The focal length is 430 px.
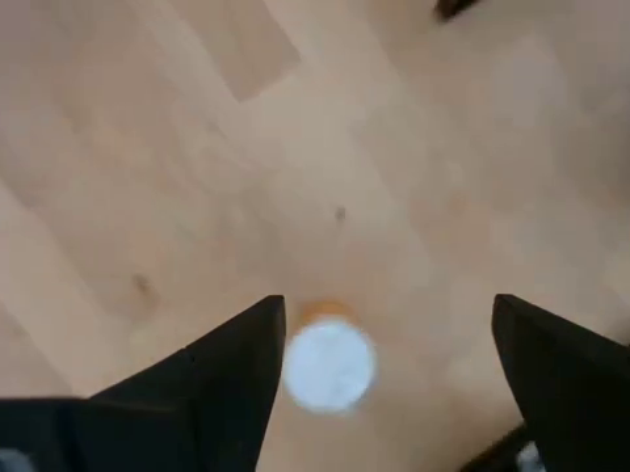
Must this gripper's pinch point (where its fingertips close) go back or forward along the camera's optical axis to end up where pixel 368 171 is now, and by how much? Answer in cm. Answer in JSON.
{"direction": "forward", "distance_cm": 16.3}

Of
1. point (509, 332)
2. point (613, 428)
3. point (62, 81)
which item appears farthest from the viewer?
point (62, 81)

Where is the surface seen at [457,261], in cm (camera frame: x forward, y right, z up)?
(27.4, 9.4, -1.7)

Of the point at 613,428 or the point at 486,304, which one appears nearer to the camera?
the point at 613,428

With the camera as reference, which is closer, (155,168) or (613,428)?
(613,428)

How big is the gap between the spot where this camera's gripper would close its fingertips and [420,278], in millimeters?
174

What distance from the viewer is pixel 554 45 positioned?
26.8 centimetres

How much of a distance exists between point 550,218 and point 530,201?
0.72 inches

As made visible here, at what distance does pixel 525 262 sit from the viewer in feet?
0.899

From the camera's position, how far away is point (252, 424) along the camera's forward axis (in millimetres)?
82

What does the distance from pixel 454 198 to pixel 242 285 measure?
0.148 metres

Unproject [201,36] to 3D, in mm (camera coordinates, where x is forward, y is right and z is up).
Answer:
(266, -69, 123)

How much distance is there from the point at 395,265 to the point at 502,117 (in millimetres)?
120

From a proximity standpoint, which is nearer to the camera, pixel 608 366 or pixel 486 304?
pixel 608 366

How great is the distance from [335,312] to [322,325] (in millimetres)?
59

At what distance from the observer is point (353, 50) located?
0.877 feet

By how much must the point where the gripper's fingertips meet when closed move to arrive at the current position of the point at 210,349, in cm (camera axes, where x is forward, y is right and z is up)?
(-3.3, -3.7, -0.1)

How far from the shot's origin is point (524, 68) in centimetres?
26.9

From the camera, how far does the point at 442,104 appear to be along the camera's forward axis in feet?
0.884

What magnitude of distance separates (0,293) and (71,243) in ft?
0.171

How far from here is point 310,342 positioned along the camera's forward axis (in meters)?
0.211

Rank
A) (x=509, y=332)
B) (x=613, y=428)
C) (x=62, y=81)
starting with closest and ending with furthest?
(x=613, y=428) < (x=509, y=332) < (x=62, y=81)

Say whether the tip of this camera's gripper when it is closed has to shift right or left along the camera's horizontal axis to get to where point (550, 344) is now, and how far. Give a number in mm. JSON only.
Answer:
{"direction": "right", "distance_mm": 25}

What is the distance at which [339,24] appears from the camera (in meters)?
0.266

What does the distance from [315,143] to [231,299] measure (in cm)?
11.2

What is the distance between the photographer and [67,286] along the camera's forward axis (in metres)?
0.272

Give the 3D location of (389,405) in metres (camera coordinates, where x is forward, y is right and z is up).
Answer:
(0.277, 0.050, -0.113)
